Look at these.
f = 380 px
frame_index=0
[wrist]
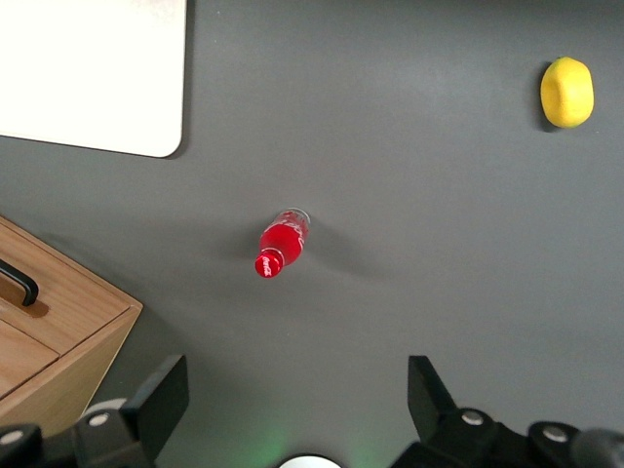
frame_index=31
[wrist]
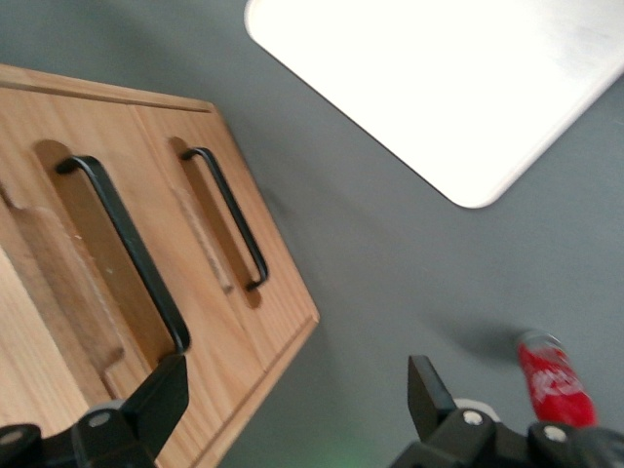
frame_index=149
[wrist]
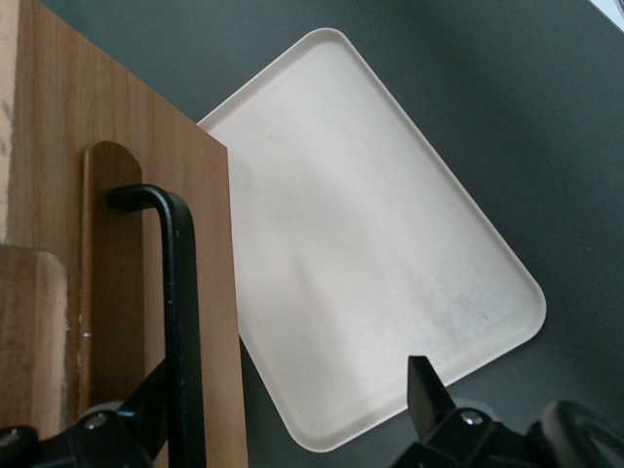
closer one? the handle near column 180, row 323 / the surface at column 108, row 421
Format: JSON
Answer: {"result": "surface at column 108, row 421"}
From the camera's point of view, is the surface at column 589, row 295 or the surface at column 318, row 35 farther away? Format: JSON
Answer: {"result": "surface at column 318, row 35"}
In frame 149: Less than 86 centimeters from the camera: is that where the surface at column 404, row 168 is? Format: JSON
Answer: {"result": true}
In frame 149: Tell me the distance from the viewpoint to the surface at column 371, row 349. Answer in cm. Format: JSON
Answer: {"result_cm": 36.6}
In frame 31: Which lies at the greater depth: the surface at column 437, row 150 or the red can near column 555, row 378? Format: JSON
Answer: {"result": "surface at column 437, row 150"}
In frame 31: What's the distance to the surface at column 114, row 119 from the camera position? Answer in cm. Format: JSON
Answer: {"result_cm": 34.8}
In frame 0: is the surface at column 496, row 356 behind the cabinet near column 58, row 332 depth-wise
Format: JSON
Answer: {"result": true}
